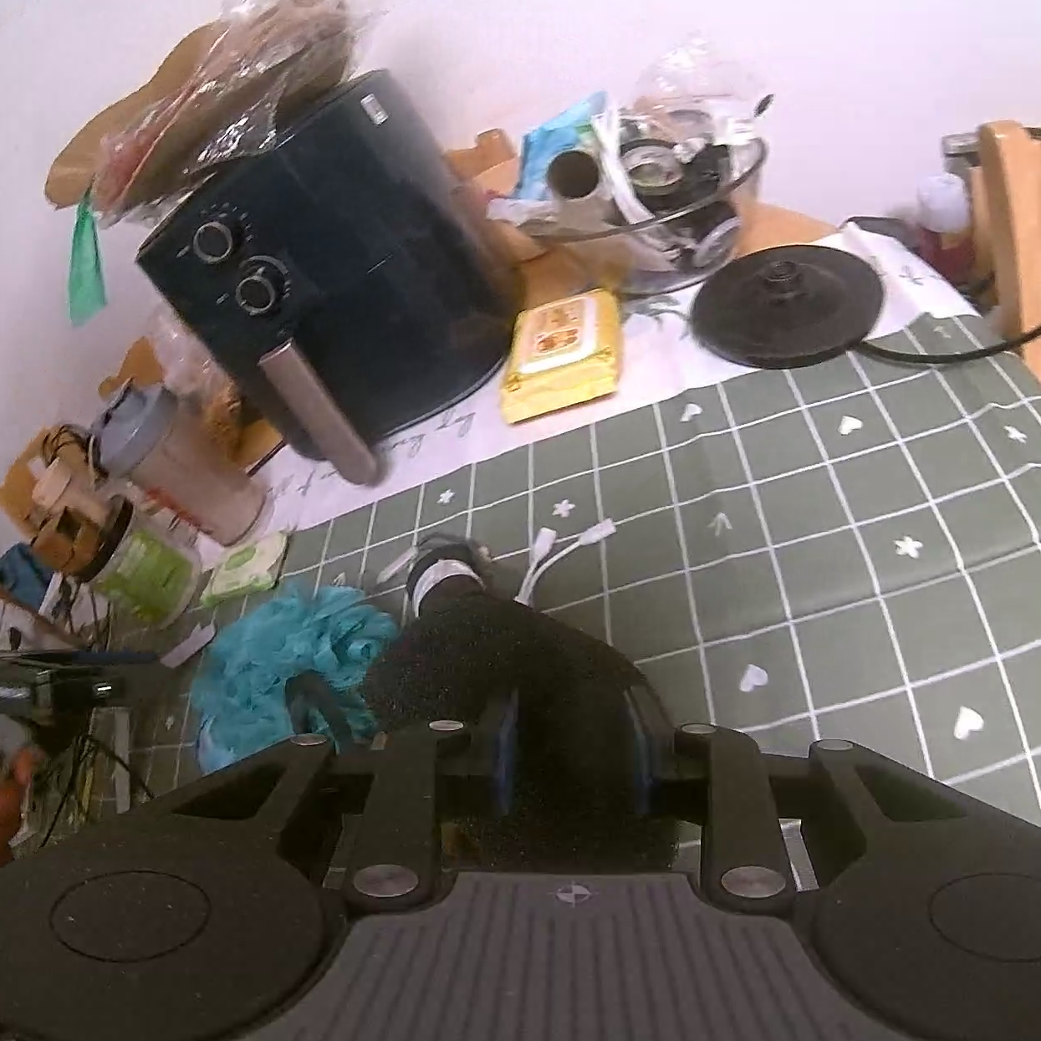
If a robot that mixes up left and right were told to grab the one on the left in this view, which of the black air fryer or the yellow pack would it grab?
=> The yellow pack.
For a narrow frame that holds only half the photo, left or right, which half should go in so the black air fryer is included?
=> Left.
With y measured upward from the image's bottom edge, which of the yellow pack or the black roll comes first when sorting by y ascending?
=> The black roll.
